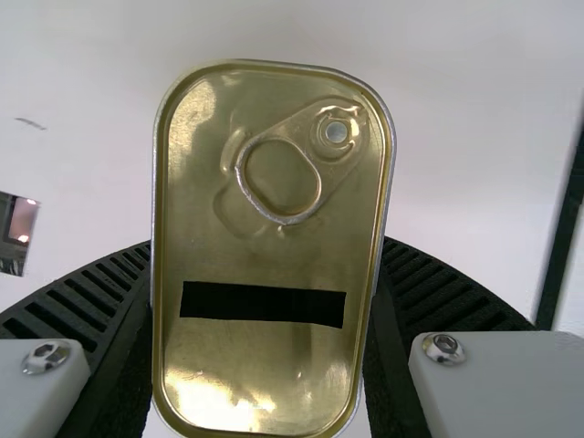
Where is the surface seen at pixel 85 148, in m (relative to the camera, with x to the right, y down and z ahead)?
(-0.156, -0.053, 0.267)

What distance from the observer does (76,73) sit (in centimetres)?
26.6

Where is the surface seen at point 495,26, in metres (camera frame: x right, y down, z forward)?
(0.153, -0.144, 0.266)

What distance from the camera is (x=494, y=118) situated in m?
0.268

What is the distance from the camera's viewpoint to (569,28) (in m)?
0.266

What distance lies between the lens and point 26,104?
0.266m

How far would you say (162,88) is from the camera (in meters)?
0.267

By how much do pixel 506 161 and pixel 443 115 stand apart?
0.060 m

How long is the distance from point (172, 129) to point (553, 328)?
31.4 centimetres

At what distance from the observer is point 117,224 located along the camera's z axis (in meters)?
0.268

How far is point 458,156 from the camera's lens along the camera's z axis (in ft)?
0.880

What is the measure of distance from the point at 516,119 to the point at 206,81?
0.269 m

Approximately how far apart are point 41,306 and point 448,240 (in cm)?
25.8

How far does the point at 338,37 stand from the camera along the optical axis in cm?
26.6

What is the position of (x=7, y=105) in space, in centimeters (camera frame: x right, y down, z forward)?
(-21.4, -8.5, 26.6)

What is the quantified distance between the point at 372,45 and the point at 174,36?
148 mm

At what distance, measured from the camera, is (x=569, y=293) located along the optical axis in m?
0.271

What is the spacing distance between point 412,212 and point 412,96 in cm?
8.7
